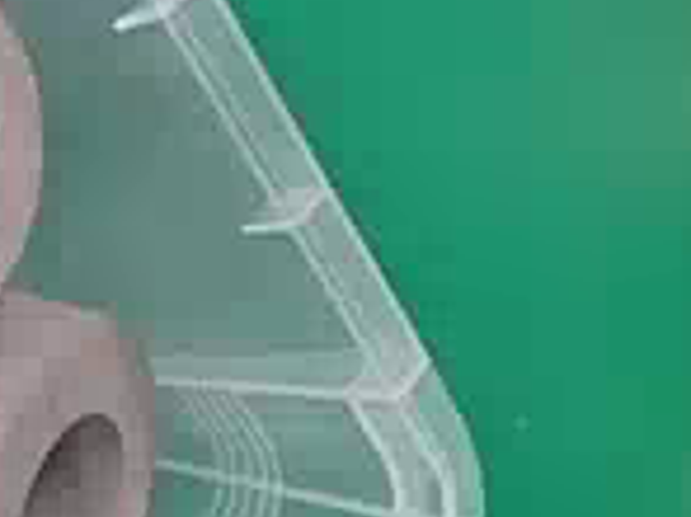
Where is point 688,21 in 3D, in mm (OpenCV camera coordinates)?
(194, -134, 614)

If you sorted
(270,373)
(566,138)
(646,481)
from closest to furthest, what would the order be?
(270,373) < (566,138) < (646,481)

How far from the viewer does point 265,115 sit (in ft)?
0.651

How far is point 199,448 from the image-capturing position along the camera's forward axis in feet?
0.949

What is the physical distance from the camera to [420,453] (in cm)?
22.9

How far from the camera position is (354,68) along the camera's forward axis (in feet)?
1.398

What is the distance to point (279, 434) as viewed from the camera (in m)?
0.259

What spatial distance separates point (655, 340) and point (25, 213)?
458mm

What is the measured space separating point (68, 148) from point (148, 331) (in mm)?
59

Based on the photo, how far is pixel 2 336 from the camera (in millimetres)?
232

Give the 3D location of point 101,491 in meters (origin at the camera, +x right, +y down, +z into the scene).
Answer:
(-0.066, 0.062, 0.263)

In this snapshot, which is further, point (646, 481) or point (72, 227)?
point (646, 481)

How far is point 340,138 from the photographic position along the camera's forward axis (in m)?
0.419

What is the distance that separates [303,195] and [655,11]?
43.9 cm

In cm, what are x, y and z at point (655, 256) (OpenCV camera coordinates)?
(17.2, 0.0, 58.8)

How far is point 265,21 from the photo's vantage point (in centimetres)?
39.2

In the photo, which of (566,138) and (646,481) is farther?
(646,481)

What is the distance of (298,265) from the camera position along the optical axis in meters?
0.212

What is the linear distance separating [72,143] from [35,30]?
29 millimetres

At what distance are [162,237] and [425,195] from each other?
23.5 centimetres

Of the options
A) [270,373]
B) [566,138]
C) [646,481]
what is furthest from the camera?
[646,481]
